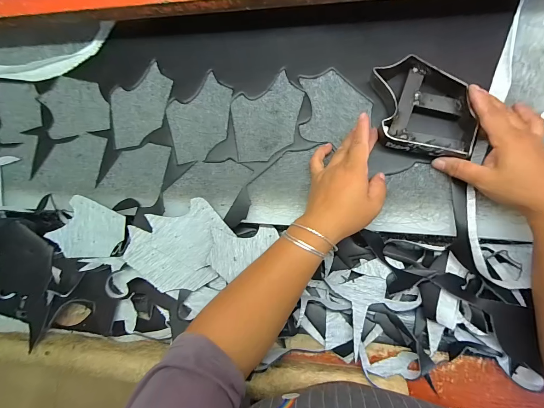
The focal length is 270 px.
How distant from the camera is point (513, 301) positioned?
334 millimetres

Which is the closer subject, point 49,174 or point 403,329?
point 403,329

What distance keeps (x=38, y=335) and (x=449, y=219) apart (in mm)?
595

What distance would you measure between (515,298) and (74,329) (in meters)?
0.61

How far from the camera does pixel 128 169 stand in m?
0.43

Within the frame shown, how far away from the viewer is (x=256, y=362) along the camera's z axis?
31.2 cm

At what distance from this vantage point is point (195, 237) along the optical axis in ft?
1.31

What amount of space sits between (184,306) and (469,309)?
36.9 cm

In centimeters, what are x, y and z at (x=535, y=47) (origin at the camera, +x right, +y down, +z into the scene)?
(34.2, -20.2, 35.4)

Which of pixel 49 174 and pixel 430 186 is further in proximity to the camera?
pixel 49 174

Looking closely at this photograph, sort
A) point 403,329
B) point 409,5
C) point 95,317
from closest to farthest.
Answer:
point 403,329 < point 409,5 < point 95,317

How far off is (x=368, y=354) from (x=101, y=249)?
0.42 m

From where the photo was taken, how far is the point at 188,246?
39.9cm

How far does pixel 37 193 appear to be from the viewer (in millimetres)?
431

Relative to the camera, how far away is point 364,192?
30.9 cm

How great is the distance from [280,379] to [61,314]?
344 millimetres

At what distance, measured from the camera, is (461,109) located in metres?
0.34

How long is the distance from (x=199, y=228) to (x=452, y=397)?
395 millimetres

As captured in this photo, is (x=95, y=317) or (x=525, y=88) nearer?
(x=525, y=88)

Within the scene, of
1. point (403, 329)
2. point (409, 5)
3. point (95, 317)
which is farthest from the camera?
point (95, 317)

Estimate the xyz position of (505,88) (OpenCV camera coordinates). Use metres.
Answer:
(0.301, -0.149, 0.352)

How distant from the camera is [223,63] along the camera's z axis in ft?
1.38

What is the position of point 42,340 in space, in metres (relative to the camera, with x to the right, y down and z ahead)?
(-0.333, 0.197, 0.395)
